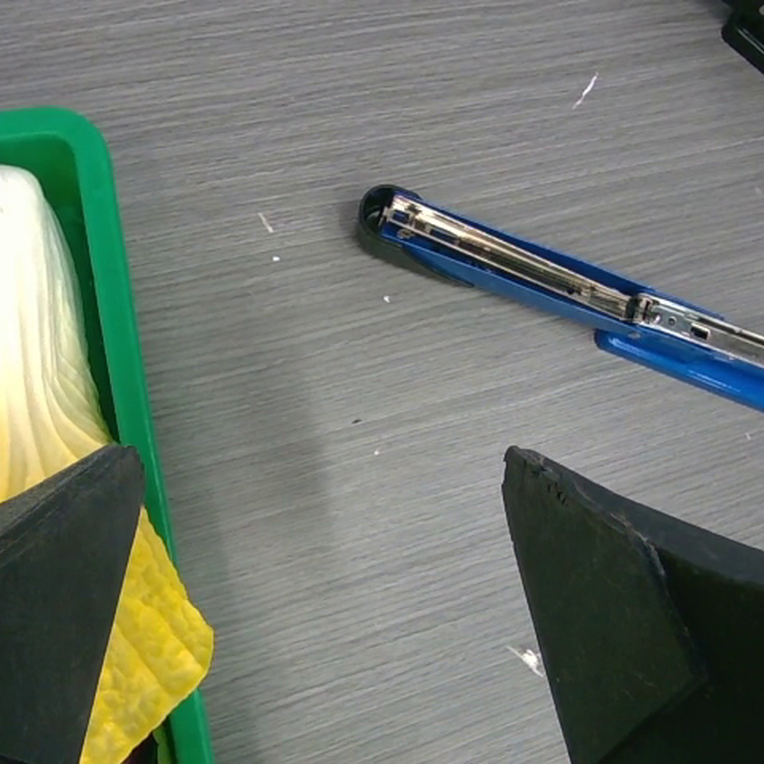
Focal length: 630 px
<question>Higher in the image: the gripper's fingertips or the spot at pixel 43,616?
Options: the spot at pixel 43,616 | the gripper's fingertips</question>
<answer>the gripper's fingertips</answer>
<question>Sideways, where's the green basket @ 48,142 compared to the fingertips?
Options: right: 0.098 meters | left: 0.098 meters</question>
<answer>left: 0.098 meters</answer>
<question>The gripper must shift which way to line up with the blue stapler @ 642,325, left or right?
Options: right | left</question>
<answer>right</answer>
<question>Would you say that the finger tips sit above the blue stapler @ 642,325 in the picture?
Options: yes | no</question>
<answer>no</answer>
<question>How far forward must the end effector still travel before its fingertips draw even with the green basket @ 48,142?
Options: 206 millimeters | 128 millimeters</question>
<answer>128 millimeters</answer>
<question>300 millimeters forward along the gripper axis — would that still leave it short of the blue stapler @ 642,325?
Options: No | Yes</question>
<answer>No</answer>
